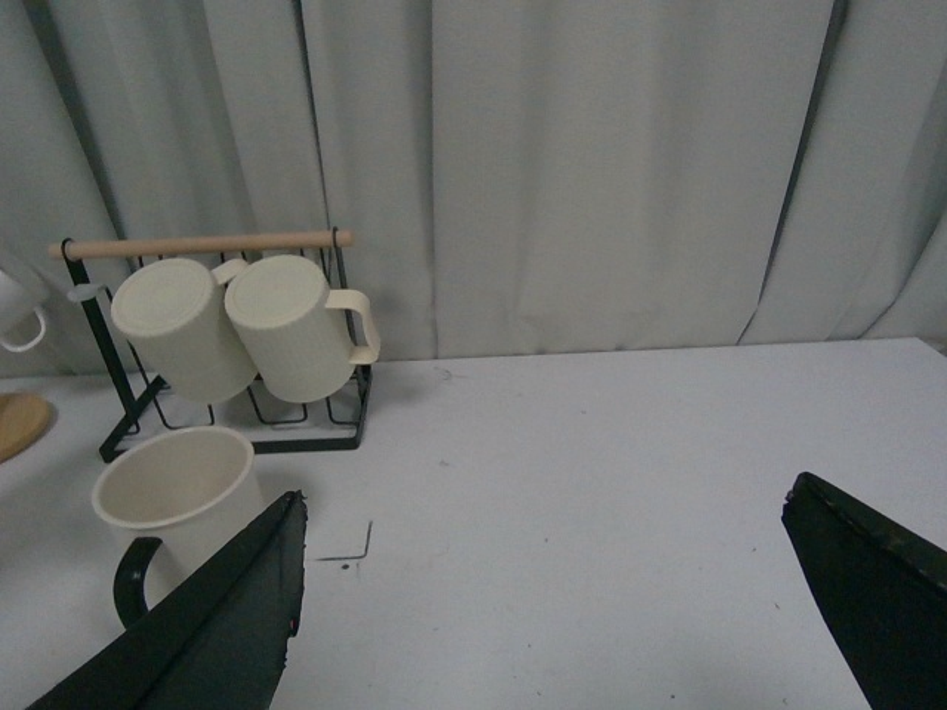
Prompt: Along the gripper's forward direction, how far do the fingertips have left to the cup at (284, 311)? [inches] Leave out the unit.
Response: 12

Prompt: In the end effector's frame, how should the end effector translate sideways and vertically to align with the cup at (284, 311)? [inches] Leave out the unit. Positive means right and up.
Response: -6, -4

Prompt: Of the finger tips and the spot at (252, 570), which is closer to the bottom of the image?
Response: the spot at (252, 570)

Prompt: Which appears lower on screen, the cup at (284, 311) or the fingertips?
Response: the fingertips

